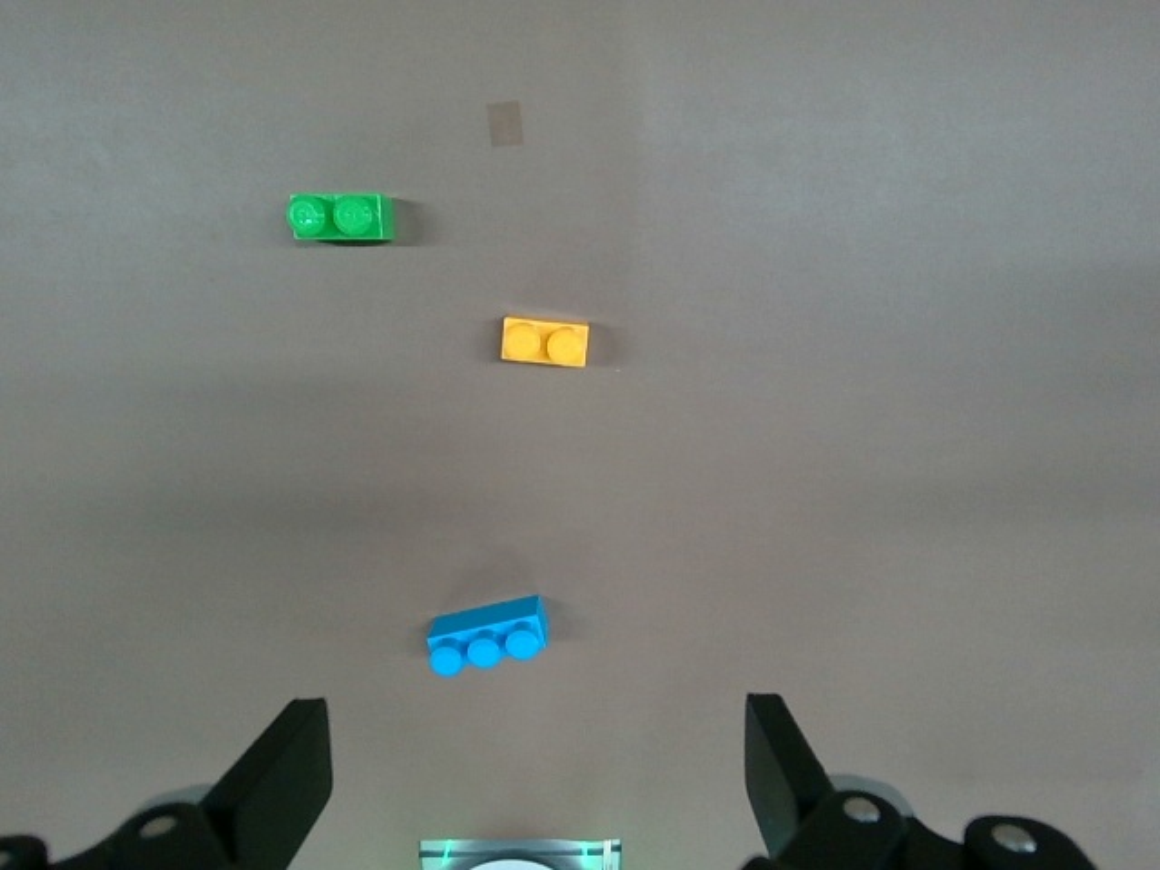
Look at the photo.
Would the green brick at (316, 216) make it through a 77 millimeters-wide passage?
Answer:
Yes.
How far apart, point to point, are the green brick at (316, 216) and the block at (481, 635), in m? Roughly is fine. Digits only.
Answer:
0.34
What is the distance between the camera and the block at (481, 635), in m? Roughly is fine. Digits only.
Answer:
0.57
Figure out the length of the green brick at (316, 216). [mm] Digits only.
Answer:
70
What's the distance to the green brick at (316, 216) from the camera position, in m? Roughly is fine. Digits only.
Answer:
0.48
